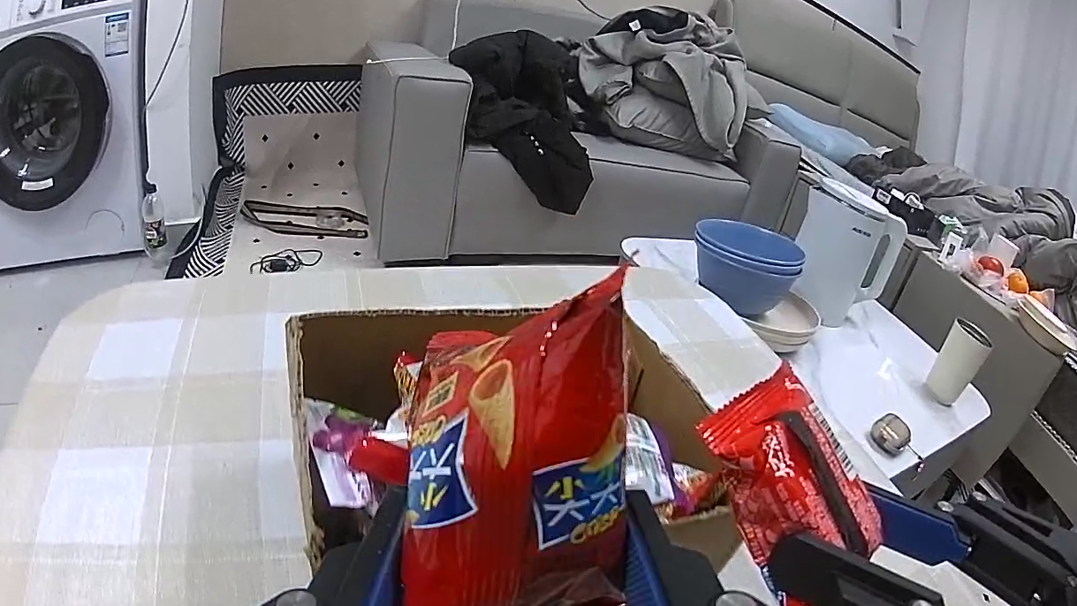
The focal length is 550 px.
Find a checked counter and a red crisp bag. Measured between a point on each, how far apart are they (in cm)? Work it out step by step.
Checked counter: pixel (134, 479), depth ≈ 38.0 cm
Red crisp bag: pixel (513, 461), depth ≈ 10.0 cm
Offset in the image plane ≈ 34.0 cm
Depth offset = 38.0 − 10.0 = 28.0 cm
Distance = √(offset in the image plane² + depth offset²) = √(34.0² + 28.0²) = 44.0 cm
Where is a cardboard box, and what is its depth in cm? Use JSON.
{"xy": [356, 354], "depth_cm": 39.3}
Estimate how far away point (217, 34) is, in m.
1.847
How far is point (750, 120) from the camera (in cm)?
245.5
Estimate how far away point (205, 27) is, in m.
1.616
